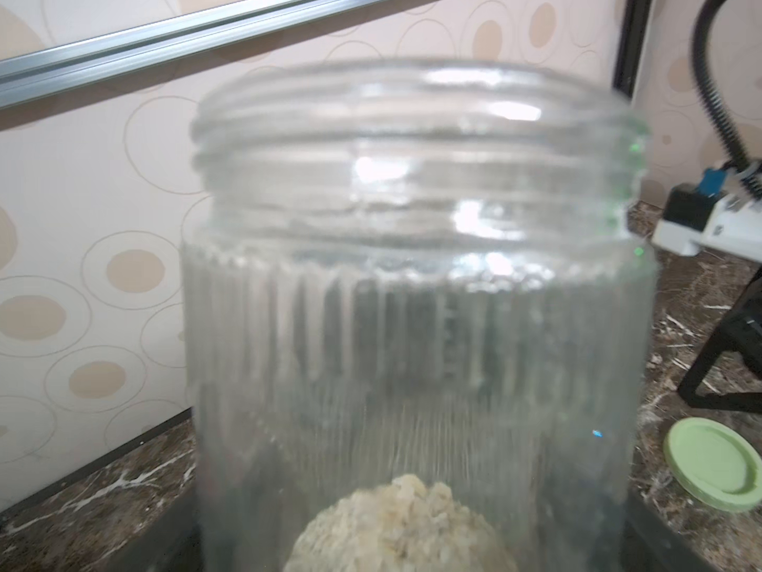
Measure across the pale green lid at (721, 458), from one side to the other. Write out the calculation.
True size ≈ 8.1 cm
Opposite edges: (691, 493), (741, 436)
Size in pixels = √((741 − 691)² + (493 − 436)²) = 76 px
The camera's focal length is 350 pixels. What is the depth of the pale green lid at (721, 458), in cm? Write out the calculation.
Depth = focal length × true size ÷ size in pixels = 350 × 8.1 ÷ 76 = 37.3 cm
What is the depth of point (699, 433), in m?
0.379
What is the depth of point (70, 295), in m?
0.412
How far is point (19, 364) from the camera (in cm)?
41.5
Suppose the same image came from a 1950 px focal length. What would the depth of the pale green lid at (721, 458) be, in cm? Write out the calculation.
Depth = focal length × true size ÷ size in pixels = 1950 × 8.1 ÷ 76 = 207.8 cm
